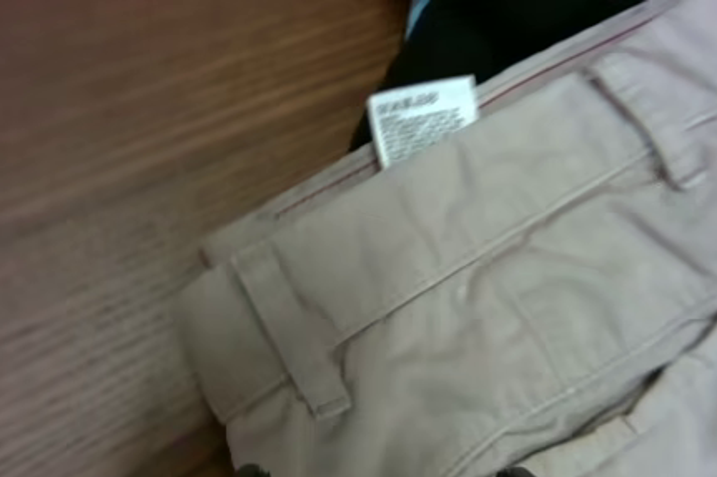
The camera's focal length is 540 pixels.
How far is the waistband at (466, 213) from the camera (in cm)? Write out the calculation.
Actual size ≈ 17.9 cm
Edge pixels: (202, 385), (652, 93)
Apparent size = √((652 - 202)² + (385 - 93)²) = 536 px
Depth = focal length × actual size / apparent size = 540 × 17.9 / 536 = 18.0 cm
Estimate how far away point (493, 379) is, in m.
0.174
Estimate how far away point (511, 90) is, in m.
0.186
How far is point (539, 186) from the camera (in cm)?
17.7
